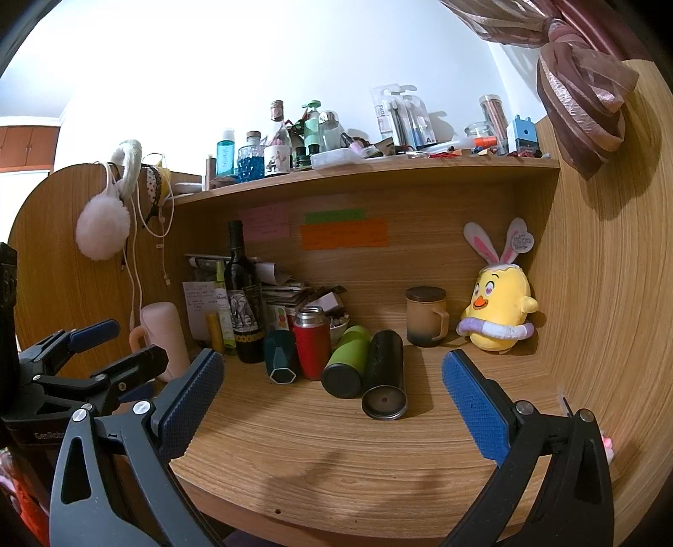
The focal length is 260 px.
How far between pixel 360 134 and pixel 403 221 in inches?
9.40

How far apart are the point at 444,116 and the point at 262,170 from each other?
0.453 metres

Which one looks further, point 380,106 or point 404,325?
point 404,325

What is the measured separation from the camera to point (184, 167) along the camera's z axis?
709 mm

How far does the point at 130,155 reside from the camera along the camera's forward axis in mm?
327

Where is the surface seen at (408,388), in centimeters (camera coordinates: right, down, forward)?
(12.8, 18.3, 39.7)

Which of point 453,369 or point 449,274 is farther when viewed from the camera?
point 449,274

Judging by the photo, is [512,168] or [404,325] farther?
[404,325]

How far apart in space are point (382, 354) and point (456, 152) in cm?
34.1

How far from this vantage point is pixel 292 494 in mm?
206

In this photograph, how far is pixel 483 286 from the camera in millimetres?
460

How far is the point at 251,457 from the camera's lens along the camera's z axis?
26.2cm

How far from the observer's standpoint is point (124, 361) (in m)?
0.105

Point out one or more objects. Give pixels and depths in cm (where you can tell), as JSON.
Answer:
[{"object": "bowl", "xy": [340, 329]}, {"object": "red flask", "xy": [311, 343], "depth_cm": 43.1}, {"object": "sticky notes", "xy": [343, 234], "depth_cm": 61.4}]

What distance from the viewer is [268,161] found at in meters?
0.429

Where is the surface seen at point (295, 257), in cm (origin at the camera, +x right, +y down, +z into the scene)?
(-9.3, -5.6, 65.8)

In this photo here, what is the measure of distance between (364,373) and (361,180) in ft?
1.065

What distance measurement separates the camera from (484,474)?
0.189m
